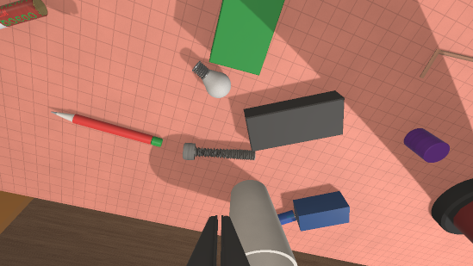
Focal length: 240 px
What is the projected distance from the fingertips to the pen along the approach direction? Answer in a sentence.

The forward distance from the fingertips along the gripper's axis to the pen is 126 mm.

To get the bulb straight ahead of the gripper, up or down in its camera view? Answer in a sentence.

For pointing at the bulb, the required shift in the wrist image is up.

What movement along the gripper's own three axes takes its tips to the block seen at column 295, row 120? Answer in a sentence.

From the current fingertip position, the block seen at column 295, row 120 is reached by moving 70 mm to the right, 4 mm up and 116 mm forward.

